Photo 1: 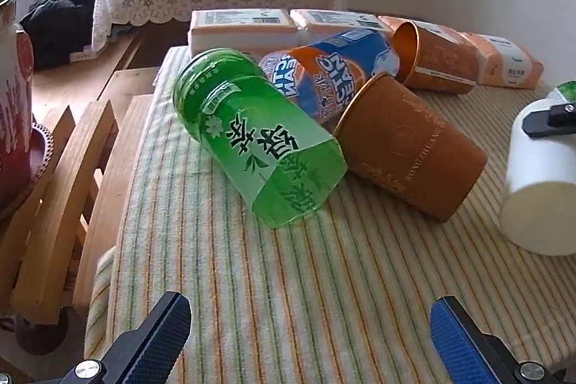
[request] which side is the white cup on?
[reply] Right
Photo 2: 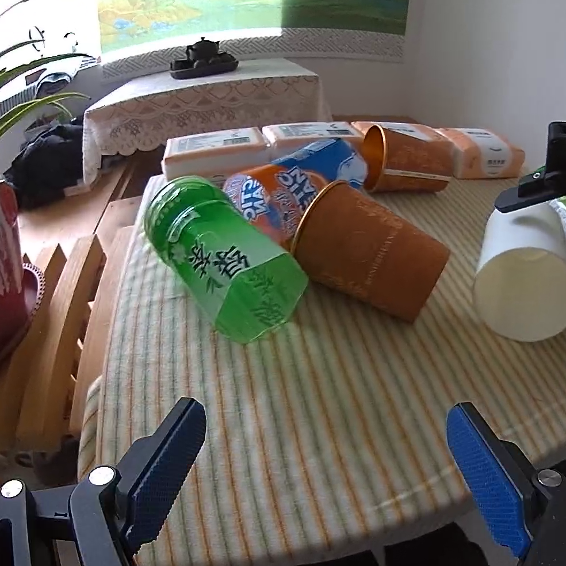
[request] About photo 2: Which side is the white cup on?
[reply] Right
